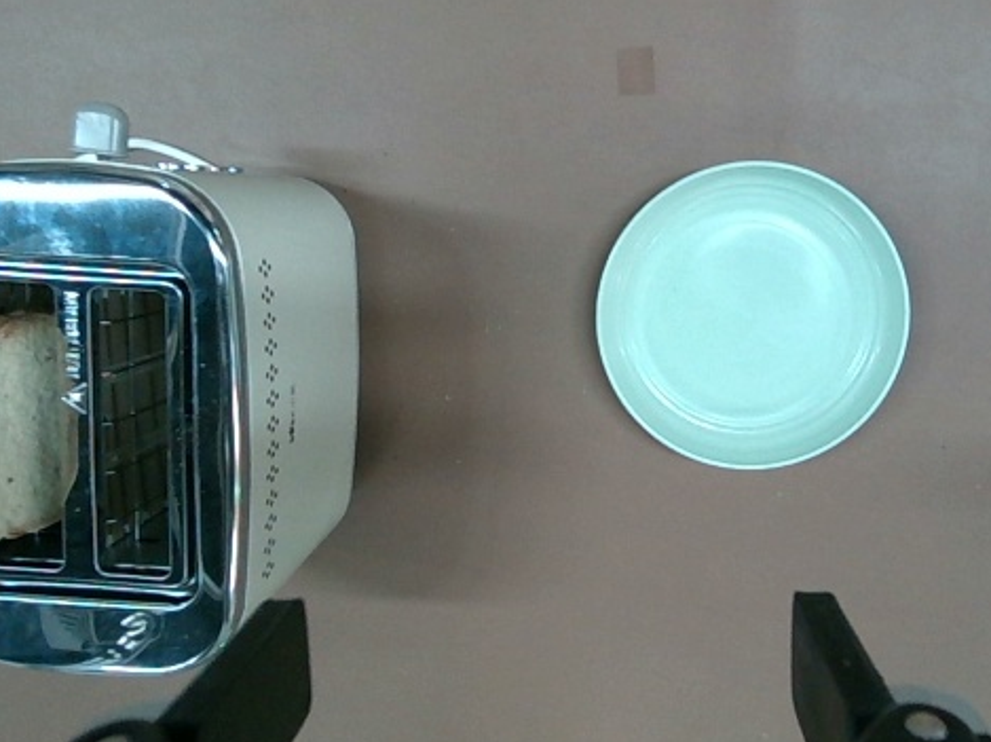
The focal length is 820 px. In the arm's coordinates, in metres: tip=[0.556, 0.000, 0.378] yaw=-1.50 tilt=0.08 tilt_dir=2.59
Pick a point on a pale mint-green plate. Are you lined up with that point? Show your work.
Pale mint-green plate: at (753, 307)
Spot straight below the gripper: (616, 316)
Error right in the image ≈ 0.089 m
Error up in the image ≈ 0.003 m
Image right, in the arm's axes = (cos(yaw), sin(yaw)) = (cos(-1.50), sin(-1.50)) = (0.071, -0.997)
Image up, in the arm's axes = (-sin(yaw), cos(yaw)) = (0.997, 0.071)
Move = error right × image right + error up × image up = 0.089 × (0.071, -0.997) + 0.003 × (0.997, 0.071) = (0.009, -0.089) m
Goal = tip + move = (0.556, 0.000) + (0.009, -0.089) = (0.565, -0.089) m
Distance to move = √(0.009² + (-0.089)²) = 0.089 m
Lined up (within 0.02 m)? 0.089 ≥ 0.02, so no
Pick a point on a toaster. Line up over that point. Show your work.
Toaster: at (193, 280)
Spot straight below the gripper: (616, 316)
Error right in the image ≈ -0.184 m
Error up in the image ≈ 0.045 m
Image right, in the arm's axes = (cos(yaw), sin(yaw)) = (cos(-1.50), sin(-1.50)) = (0.071, -0.997)
Image up, in the arm's axes = (-sin(yaw), cos(yaw)) = (0.997, 0.071)
Move = error right × image right + error up × image up = -0.184 × (0.071, -0.997) + 0.045 × (0.997, 0.071) = (0.032, 0.187) m
Goal = tip + move = (0.556, 0.000) + (0.032, 0.187) = (0.588, 0.187) m
Distance to move = √(0.032² + 0.187²) = 0.190 m
Lined up already (within 0.02 m)? 0.190 ≥ 0.02, so no
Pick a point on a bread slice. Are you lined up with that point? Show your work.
Bread slice: at (1, 455)
Spot straight below the gripper: (616, 316)
Error right in the image ≈ -0.271 m
Error up in the image ≈ -0.031 m
Image right, in the arm's axes = (cos(yaw), sin(yaw)) = (cos(-1.50), sin(-1.50)) = (0.071, -0.997)
Image up, in the arm's axes = (-sin(yaw), cos(yaw)) = (0.997, 0.071)
Move = error right × image right + error up × image up = -0.271 × (0.071, -0.997) + (-0.031) × (0.997, 0.071) = (-0.050, 0.268) m
Goal = tip + move = (0.556, 0.000) + (-0.050, 0.268) = (0.506, 0.268) m
Distance to move = √((-0.050)² + 0.268²) = 0.273 m
Lined up (within 0.02 m)? 0.273 ≥ 0.02, so no
